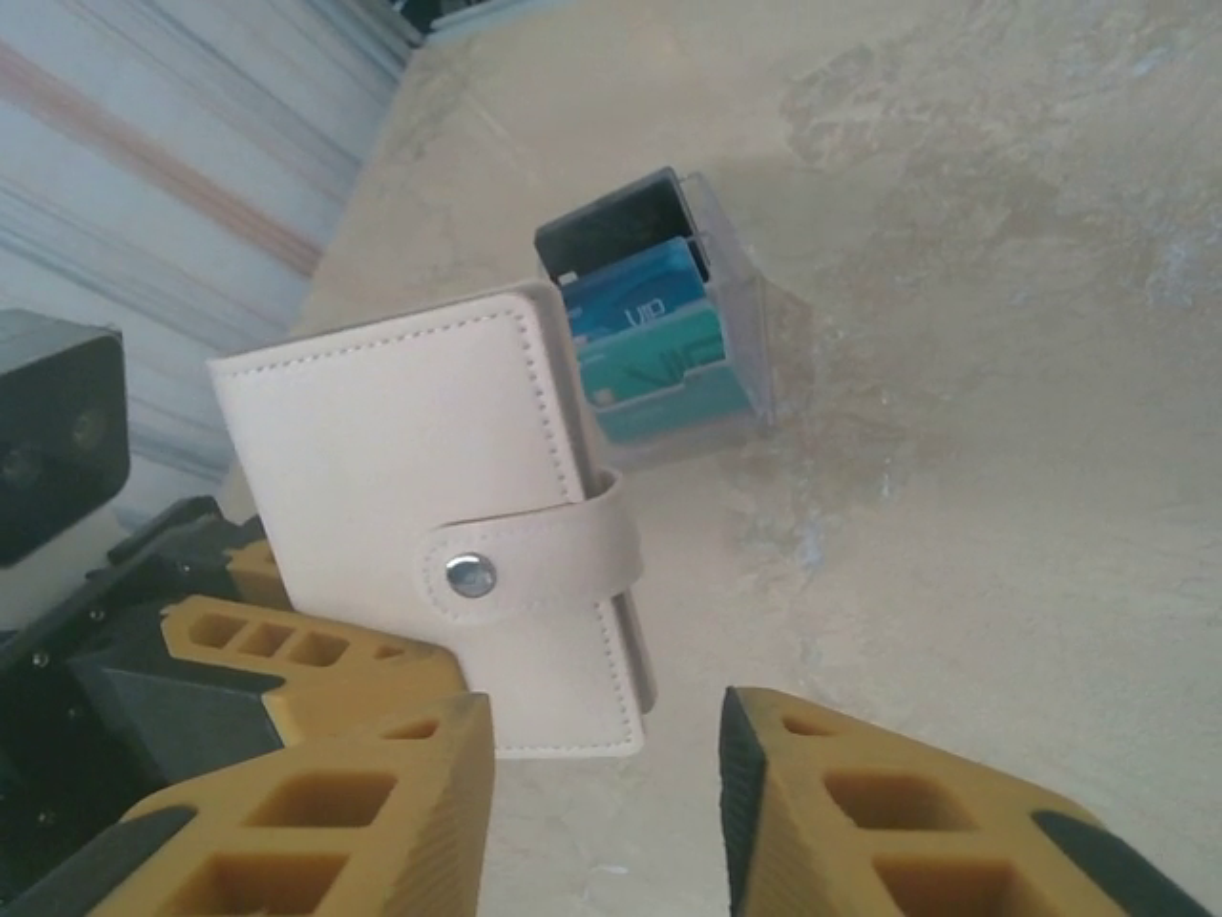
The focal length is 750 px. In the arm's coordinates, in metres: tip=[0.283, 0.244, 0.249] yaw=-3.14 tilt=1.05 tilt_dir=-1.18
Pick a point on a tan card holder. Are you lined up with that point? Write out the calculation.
Tan card holder: at (430, 497)
Where the gripper would land, going straight down: (976, 792)
Offset right in the picture ≈ -0.052 m
Offset up in the picture ≈ 0.047 m
Picture right, in the arm's axes = (cos(yaw), sin(yaw)) = (cos(-3.14), sin(-3.14)) = (-1.000, -0.002)
Picture up, in the arm's axes = (-sin(yaw), cos(yaw)) = (0.002, -1.000)
Move = offset right × picture right + offset up × picture up = -0.052 × (-1.000, -0.002) + 0.047 × (0.002, -1.000) = (0.052, -0.047) m
Target = tip + move = (0.283, 0.244) + (0.052, -0.047) = (0.335, 0.197) m
Length of the move = √(0.052² + (-0.047)²) = 0.070 m
Lined up (within 0.02 m)? 0.070 ≥ 0.02, so no
